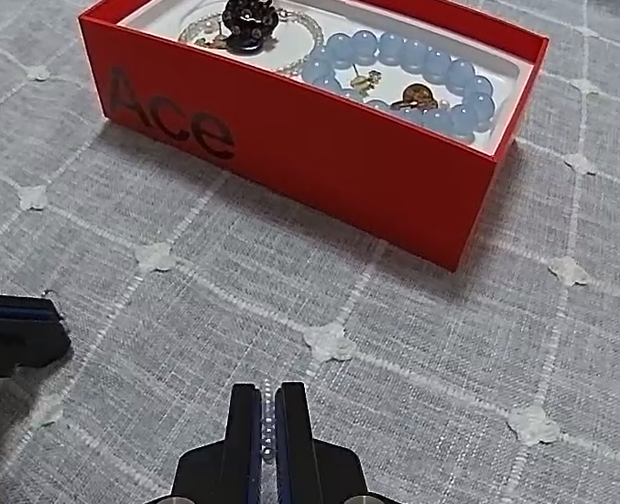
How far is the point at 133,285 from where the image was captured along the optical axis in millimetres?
199

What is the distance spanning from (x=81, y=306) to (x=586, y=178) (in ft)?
0.74

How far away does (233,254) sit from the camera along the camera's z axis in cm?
20.9

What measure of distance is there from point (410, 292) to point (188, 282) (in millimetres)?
80

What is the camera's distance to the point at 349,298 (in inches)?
7.81

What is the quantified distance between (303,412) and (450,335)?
0.302 feet

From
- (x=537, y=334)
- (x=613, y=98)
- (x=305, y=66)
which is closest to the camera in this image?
(x=537, y=334)

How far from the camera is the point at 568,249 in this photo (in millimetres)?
214

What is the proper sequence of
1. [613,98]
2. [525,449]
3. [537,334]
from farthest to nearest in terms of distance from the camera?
1. [613,98]
2. [537,334]
3. [525,449]

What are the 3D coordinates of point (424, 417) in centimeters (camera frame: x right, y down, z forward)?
(3.7, 5.2, 17.1)

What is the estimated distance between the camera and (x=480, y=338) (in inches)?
7.45

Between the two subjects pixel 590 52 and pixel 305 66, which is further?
pixel 590 52

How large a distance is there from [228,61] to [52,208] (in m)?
0.10

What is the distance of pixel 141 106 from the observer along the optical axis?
0.23 meters

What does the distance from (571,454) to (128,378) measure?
14.8 centimetres

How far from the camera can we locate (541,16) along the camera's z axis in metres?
0.33

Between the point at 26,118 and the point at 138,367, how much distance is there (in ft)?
0.52

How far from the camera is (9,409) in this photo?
166mm

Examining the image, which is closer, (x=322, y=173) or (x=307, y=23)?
(x=322, y=173)

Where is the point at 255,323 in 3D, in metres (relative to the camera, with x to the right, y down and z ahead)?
(-0.019, 0.025, 0.191)

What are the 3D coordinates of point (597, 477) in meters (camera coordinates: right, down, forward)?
(0.094, 0.072, 0.156)

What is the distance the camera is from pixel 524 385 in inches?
6.98

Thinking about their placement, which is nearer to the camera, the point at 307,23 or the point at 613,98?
the point at 307,23
